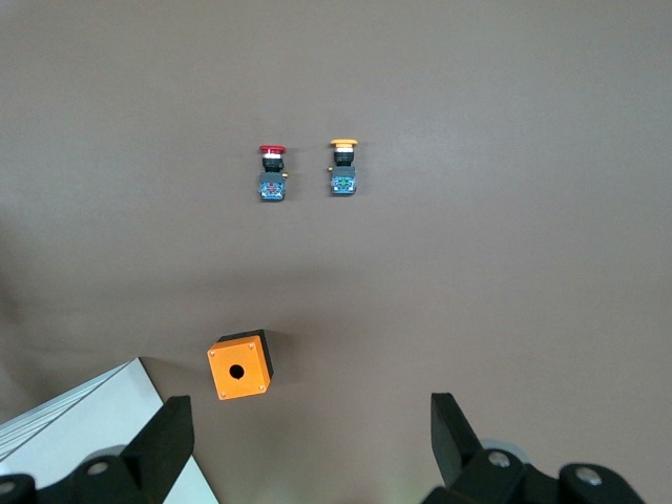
Side of the orange box @ <238, 357> with respect to the end effector: left or right?
Left
Depth to the orange box @ <238, 357>, please. I need it in m. No need to be exact.
0.58 metres
